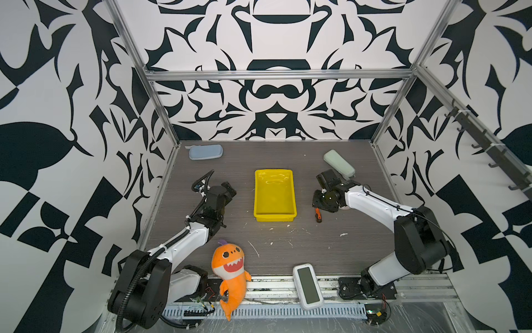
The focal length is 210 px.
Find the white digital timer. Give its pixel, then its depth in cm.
(311, 296), 70.0 cm
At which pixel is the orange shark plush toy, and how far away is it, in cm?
(228, 261), 73.3 cm
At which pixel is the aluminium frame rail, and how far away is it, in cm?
(148, 75), 93.9 cm
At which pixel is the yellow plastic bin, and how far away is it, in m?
(275, 200), 0.993 m
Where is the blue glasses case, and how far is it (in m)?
(205, 151), 1.146 m
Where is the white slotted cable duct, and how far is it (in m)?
(217, 313), 0.713 m
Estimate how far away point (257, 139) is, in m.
1.278
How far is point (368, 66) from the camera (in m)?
0.947
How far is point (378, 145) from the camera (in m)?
1.269
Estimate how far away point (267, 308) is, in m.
0.717
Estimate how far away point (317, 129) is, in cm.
121.7
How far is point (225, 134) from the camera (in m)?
1.245
